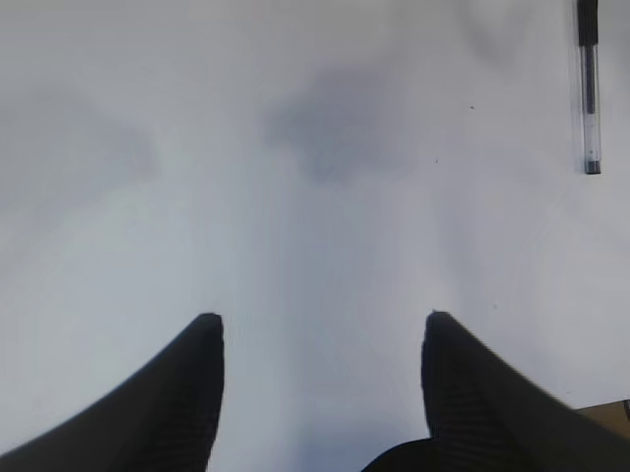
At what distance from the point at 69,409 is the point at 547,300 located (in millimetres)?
297

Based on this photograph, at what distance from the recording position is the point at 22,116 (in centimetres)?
25.1

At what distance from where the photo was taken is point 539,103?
0.312 m

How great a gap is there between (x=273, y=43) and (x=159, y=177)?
0.098m

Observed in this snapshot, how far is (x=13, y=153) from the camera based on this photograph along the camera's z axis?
0.823 ft

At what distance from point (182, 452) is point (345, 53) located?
0.799 ft

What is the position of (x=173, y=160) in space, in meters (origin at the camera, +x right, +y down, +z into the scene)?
(-0.078, -0.033, 0.268)

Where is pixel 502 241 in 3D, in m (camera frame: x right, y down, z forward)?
(0.120, 0.014, 0.313)

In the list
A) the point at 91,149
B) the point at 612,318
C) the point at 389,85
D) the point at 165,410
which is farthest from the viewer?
the point at 612,318

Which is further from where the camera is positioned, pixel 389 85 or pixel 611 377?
pixel 611 377

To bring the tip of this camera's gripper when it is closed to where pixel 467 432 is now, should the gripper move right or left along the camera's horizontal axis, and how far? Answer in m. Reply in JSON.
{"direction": "right", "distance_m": 0.026}

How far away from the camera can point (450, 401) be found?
0.099 metres

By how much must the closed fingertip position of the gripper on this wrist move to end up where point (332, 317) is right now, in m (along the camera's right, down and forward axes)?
(0.008, 0.027, 0.172)

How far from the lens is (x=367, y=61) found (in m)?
0.286

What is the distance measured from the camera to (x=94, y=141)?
0.259m

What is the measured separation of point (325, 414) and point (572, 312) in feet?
0.585

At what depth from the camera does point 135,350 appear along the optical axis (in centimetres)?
27.1

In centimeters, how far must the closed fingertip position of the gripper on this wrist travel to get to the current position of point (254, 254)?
16.5

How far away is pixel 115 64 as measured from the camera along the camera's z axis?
25.8 cm

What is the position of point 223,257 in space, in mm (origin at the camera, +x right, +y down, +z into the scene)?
(-52, 21, 277)

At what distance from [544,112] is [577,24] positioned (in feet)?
0.198

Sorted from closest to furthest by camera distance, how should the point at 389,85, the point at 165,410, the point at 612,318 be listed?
1. the point at 165,410
2. the point at 389,85
3. the point at 612,318

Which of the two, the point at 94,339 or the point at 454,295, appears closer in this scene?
the point at 94,339

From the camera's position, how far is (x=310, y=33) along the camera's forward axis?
27.8 cm

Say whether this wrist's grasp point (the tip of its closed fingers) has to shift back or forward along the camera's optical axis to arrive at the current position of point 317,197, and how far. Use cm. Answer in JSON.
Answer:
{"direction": "forward", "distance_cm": 16.5}

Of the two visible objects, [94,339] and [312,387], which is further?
[312,387]
